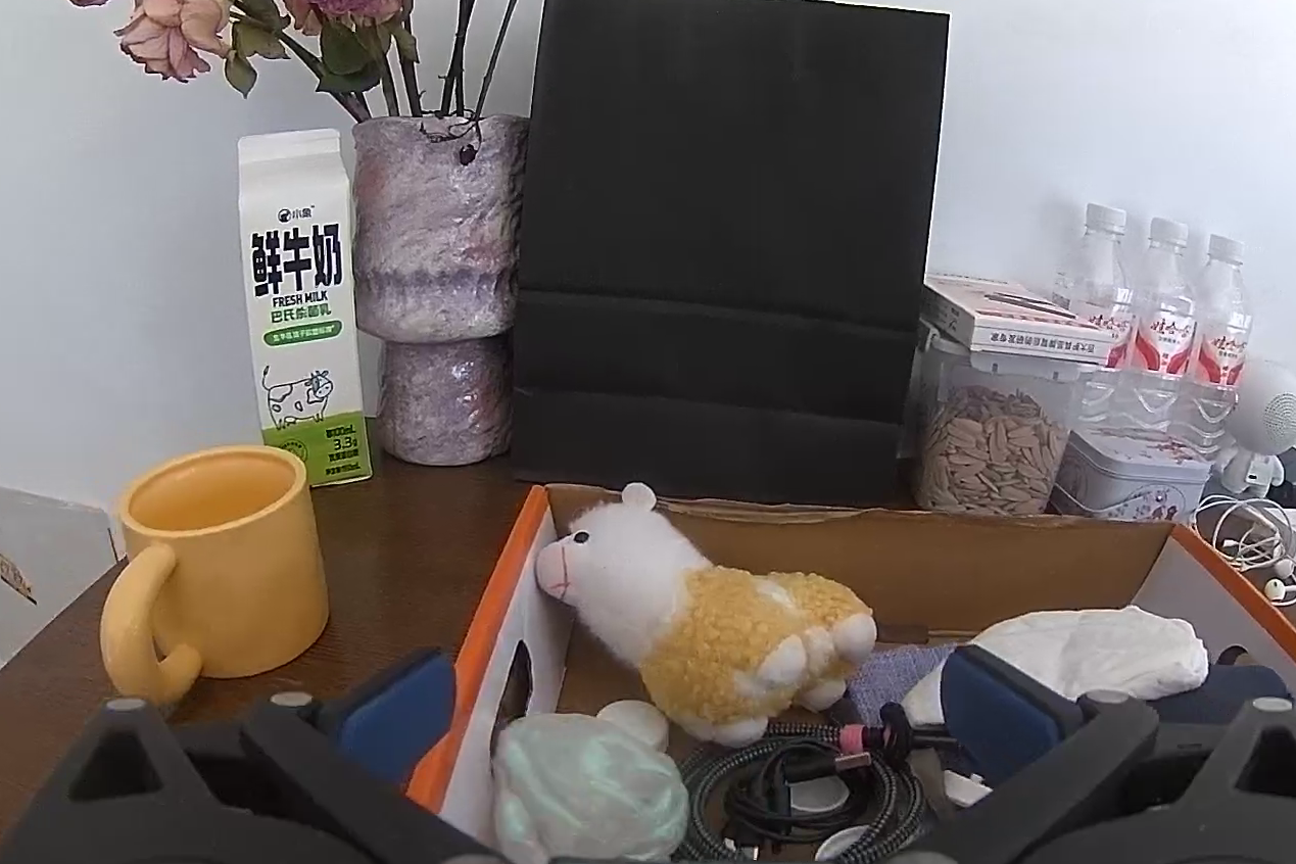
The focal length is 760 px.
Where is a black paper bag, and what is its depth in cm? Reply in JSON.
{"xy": [725, 243], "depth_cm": 45.0}
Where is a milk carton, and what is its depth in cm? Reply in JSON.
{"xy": [301, 304], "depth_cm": 41.8}
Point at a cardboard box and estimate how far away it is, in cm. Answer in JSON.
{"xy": [1062, 544], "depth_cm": 34.6}
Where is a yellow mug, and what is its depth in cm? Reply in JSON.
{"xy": [220, 560], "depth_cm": 26.5}
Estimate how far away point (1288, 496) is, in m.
0.54
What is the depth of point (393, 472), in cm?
49.9
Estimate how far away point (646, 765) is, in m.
0.20
